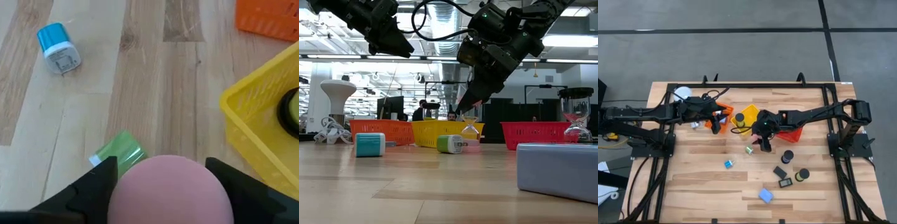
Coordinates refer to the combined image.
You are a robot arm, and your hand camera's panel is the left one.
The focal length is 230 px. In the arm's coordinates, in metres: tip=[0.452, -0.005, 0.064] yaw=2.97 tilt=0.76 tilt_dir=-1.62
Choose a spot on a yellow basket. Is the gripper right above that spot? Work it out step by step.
Yellow basket: pixel (281, 148)
Going straight down, the gripper lands at: (163, 167)
Error right in the picture ≈ 0.089 m
Error up in the picture ≈ 0.029 m
Picture right, in the arm's axes = (cos(yaw), sin(yaw)) = (cos(2.97), sin(2.97)) = (-0.985, 0.171)
Picture up, in the arm's axes = (-sin(yaw), cos(yaw)) = (-0.171, -0.985)
Move = error right × picture right + error up × picture up = 0.089 × (-0.985, 0.171) + 0.029 × (-0.171, -0.985) = (-0.093, -0.013) m
New position = tip + move = (0.452, -0.005) + (-0.093, -0.013) = (0.359, -0.018) m
Distance to move = √((-0.093)² + (-0.013)²) = 0.094 m
Lined up (within 0.02 m)? 0.094 ≥ 0.02, so no
